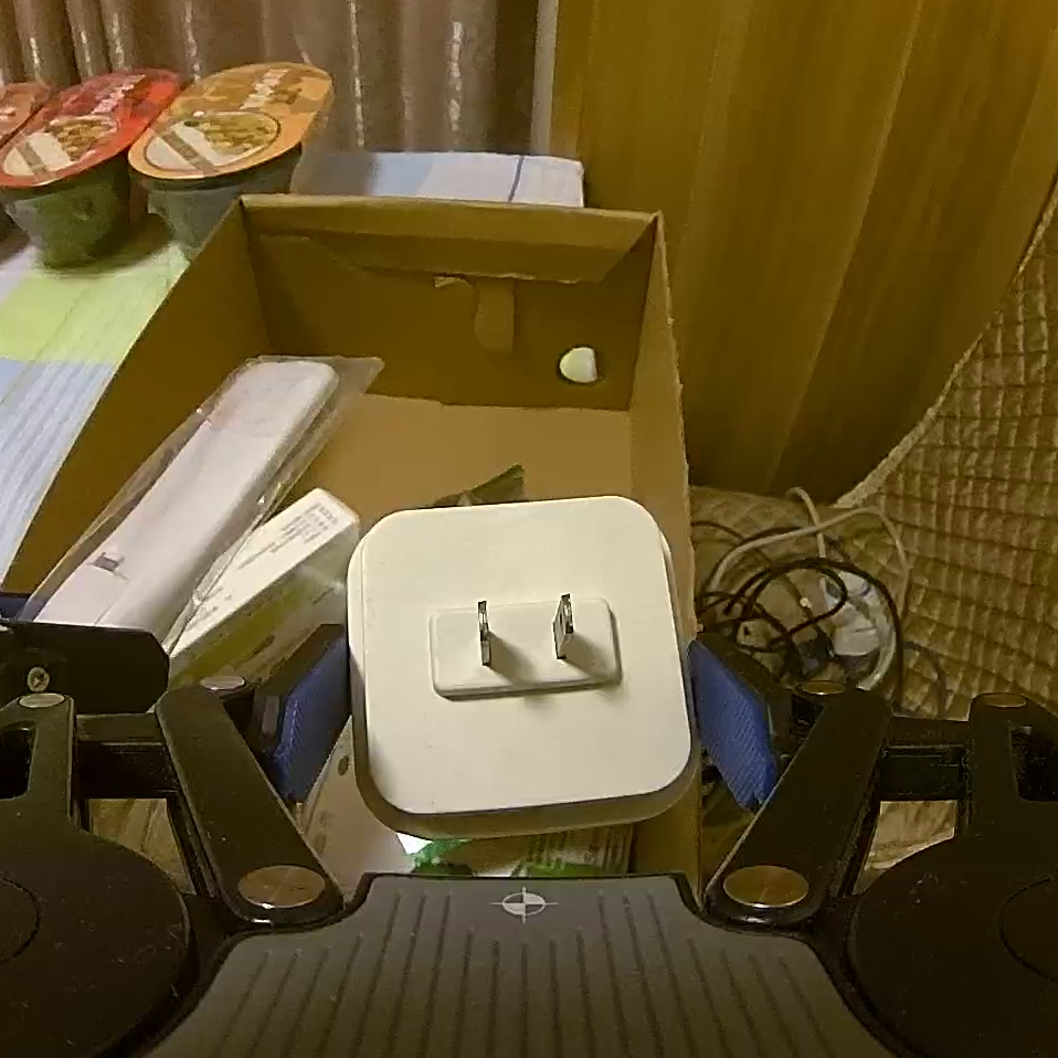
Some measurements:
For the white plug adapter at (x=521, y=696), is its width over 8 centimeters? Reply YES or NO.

NO.

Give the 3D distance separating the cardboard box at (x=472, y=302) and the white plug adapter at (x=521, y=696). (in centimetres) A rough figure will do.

About 32 centimeters.

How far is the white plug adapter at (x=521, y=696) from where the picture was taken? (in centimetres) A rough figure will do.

About 11 centimeters.

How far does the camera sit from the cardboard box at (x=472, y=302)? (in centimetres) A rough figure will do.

About 42 centimeters.

